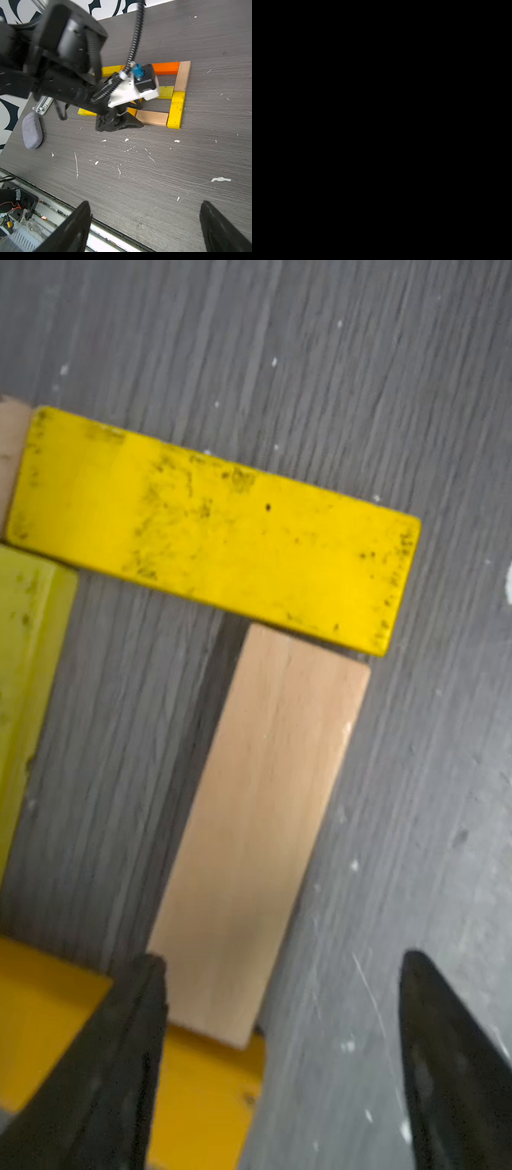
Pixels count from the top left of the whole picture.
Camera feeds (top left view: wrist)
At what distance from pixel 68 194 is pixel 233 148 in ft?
1.440

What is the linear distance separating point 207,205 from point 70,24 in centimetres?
21.7

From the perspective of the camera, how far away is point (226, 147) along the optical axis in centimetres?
25.2

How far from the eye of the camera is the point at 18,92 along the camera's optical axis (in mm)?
206

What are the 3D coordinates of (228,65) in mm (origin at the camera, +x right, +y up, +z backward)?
(246, 137, -304)

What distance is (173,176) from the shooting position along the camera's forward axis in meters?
0.292

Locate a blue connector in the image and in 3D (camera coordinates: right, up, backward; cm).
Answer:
(137,72), at (1.9, 7.5, -21.1)

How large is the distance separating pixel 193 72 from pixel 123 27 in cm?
38.4

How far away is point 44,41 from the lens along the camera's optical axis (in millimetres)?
184

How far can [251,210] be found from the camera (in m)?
0.204

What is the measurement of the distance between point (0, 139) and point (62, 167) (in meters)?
0.481

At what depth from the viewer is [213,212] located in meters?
0.072

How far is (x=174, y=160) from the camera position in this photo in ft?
0.987

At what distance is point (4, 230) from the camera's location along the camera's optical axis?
1.580ft

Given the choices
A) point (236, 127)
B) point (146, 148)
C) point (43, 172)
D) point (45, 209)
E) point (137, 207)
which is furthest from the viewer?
point (43, 172)

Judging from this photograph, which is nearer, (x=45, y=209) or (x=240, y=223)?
(x=240, y=223)

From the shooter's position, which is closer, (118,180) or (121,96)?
(121,96)

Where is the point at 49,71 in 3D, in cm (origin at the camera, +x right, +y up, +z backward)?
(-10.0, 6.9, -21.0)
